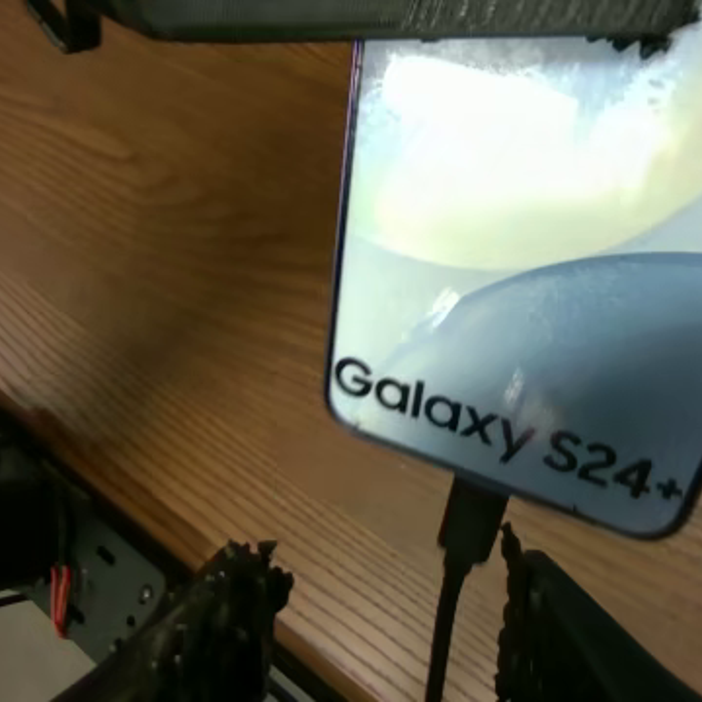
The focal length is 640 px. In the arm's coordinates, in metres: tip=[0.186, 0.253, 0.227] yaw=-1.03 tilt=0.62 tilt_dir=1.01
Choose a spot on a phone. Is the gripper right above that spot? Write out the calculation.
Phone: at (593, 184)
Spot straight below the gripper: (457, 533)
Error right in the picture ~ 0.030 m
Error up in the picture ~ 0.059 m
Picture right, in the arm's axes = (cos(yaw), sin(yaw)) = (cos(-1.03), sin(-1.03)) = (0.515, -0.857)
Picture up, in the arm's axes = (-sin(yaw), cos(yaw)) = (0.857, 0.515)
Move = error right * picture right + error up * picture up = 0.030 * (0.515, -0.857) + 0.059 * (0.857, 0.515) = (0.066, 0.005) m
Target = tip + move = (0.186, 0.253) + (0.066, 0.005) = (0.252, 0.258) m
Length of the move = sqrt(0.066**2 + 0.005**2) = 0.066 m
Lined up (within 0.02 m)? 0.066 >= 0.02, so no
